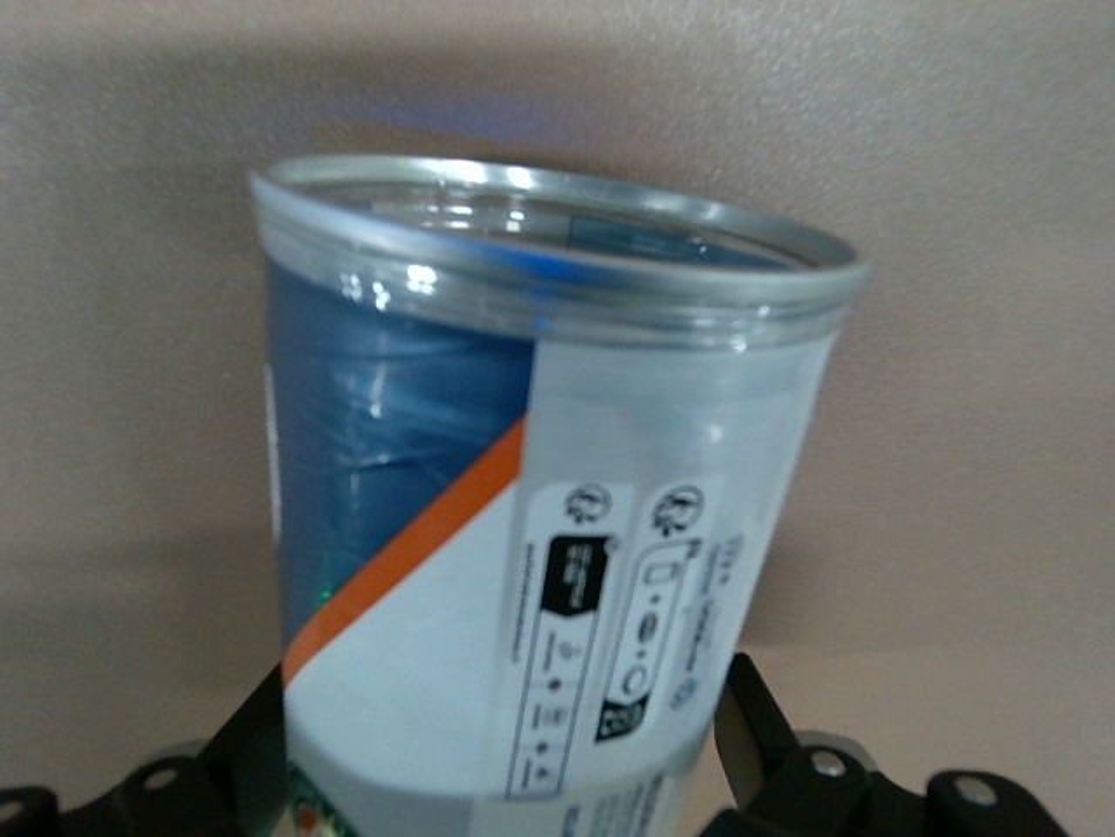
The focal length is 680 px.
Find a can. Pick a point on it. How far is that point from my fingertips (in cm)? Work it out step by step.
Where the fingertips would meet: at (517, 666), depth ≈ 16.4 cm
Can: at (544, 379), depth ≈ 8.2 cm
Forward = object depth - fingertip depth = 8.2 - 16.4 = -8.2 cm
Right of the fingertips ≈ 0.9 cm
Down from the fingertips ≈ -6.5 cm
Distance = √(forward² + right² + down²) = √((-8.2)² + 0.9² + (-6.5)²) = 10.5 cm
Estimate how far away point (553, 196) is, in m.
0.117
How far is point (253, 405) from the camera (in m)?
0.133
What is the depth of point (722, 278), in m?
0.087
